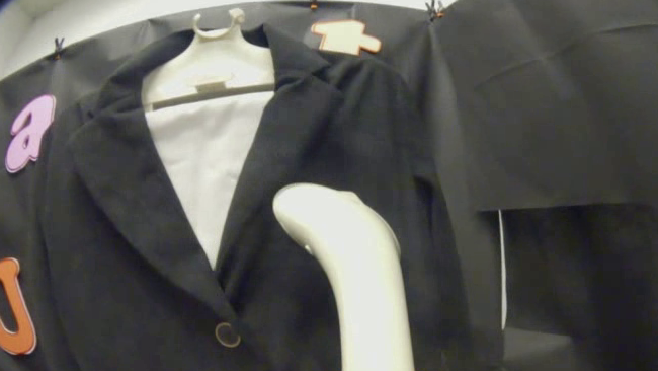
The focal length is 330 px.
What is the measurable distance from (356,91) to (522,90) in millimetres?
528

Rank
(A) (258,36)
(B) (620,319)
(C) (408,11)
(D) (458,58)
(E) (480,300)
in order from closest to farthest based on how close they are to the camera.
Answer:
(A) (258,36)
(B) (620,319)
(E) (480,300)
(D) (458,58)
(C) (408,11)

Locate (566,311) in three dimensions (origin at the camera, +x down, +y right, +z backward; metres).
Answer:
(0.326, 0.571, -0.576)

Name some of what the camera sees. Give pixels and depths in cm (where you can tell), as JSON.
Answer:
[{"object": "dark jacket", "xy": [163, 286], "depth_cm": 21.5}, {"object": "white panel", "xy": [206, 165], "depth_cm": 26.2}, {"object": "garment steamer", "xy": [366, 328]}, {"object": "white hanger", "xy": [214, 65]}]

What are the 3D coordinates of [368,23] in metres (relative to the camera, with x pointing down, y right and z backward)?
(-0.615, 0.096, -0.932)

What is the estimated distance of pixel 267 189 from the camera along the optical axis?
250 millimetres

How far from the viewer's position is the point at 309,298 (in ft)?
0.796

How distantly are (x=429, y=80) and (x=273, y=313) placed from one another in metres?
0.960

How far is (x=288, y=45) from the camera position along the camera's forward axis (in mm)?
303

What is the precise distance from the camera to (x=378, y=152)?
0.293m

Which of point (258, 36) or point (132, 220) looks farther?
point (258, 36)

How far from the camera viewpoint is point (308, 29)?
2.851ft

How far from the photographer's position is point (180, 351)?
0.204 metres

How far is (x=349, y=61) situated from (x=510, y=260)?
29.90 inches

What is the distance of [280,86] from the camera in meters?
0.277

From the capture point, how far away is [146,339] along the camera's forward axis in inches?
7.90

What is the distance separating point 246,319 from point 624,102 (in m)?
0.652

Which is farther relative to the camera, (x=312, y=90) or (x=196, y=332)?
(x=312, y=90)
